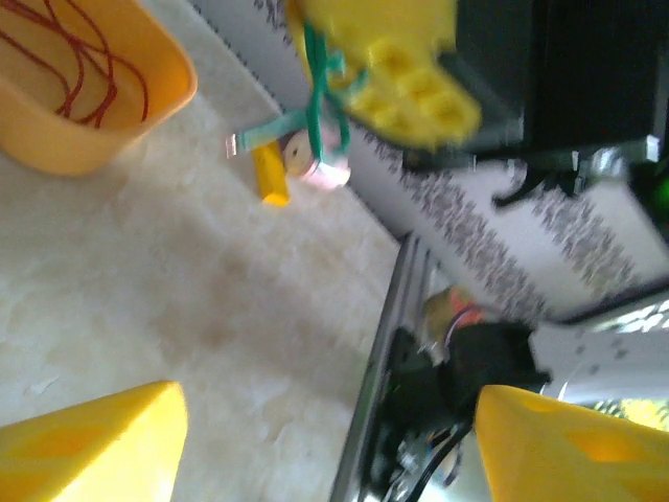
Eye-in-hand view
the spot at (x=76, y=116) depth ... 12.3 in
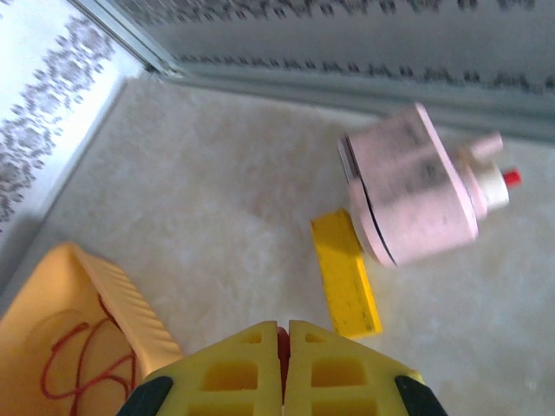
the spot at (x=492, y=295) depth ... 7.9 in
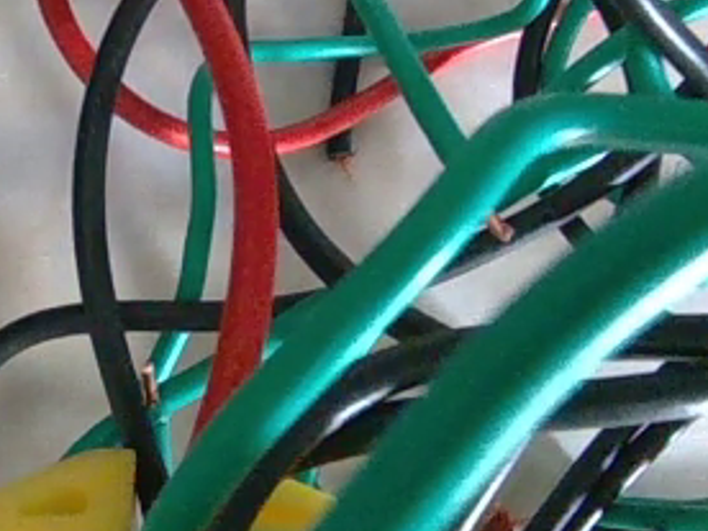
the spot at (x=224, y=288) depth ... 5.0 in
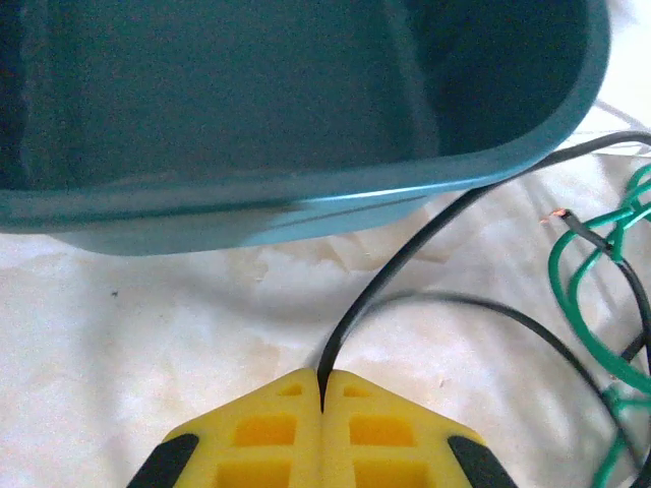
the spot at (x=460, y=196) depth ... 5.5 in
